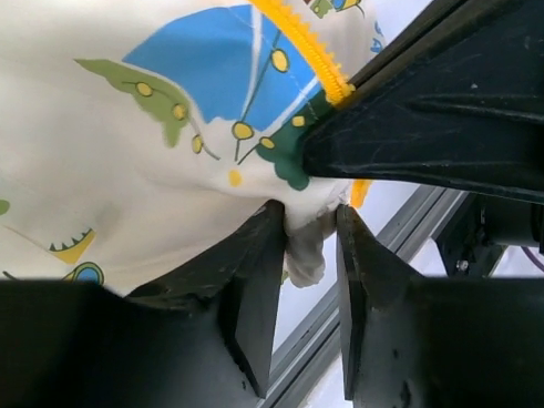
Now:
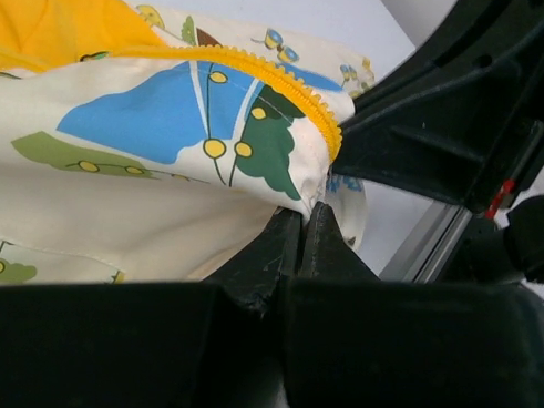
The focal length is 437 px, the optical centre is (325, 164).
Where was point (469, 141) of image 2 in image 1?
moved
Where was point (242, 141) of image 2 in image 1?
moved
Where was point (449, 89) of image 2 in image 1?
moved
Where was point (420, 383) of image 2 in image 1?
on the gripper
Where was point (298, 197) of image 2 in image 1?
moved
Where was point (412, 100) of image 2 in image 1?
moved
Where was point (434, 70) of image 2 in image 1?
moved
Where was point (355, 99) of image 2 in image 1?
moved
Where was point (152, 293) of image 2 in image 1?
on the gripper
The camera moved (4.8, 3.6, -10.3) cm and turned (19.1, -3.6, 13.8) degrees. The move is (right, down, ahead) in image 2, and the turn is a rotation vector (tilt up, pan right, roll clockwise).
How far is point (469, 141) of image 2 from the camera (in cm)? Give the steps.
Same point in image 1: it moved, so can't triangulate
Estimated depth ~ 19.2 cm
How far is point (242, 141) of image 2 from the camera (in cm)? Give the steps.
Same point in image 1: it moved, so can't triangulate
Estimated depth ~ 12.5 cm
